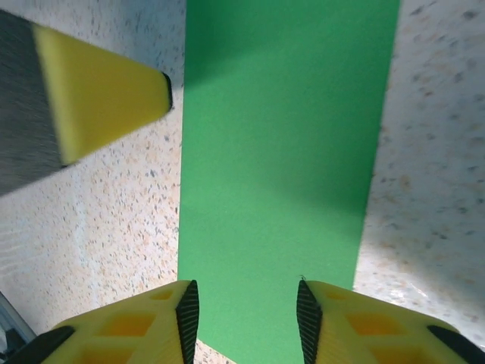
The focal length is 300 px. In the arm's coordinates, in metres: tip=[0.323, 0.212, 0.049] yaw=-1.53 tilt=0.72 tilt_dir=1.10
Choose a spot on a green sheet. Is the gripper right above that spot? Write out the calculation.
Green sheet: at (285, 76)
Where the gripper would land: (306, 256)
Gap right in the image ≈ -0.010 m
Gap up in the image ≈ 0.074 m
Image right, in the arm's axes = (cos(yaw), sin(yaw)) = (cos(-1.53), sin(-1.53)) = (0.041, -0.999)
Image up, in the arm's axes = (-sin(yaw), cos(yaw)) = (0.999, 0.041)
Move = gap right * image right + gap up * image up = -0.010 * (0.041, -0.999) + 0.074 * (0.999, 0.041) = (0.074, 0.013) m
New position = tip + move = (0.323, 0.212) + (0.074, 0.013) = (0.397, 0.225) m
Length of the move = sqrt(0.074^2 + 0.013^2) = 0.075 m
Lined up (within 0.02 m)? 0.075 >= 0.02, so no
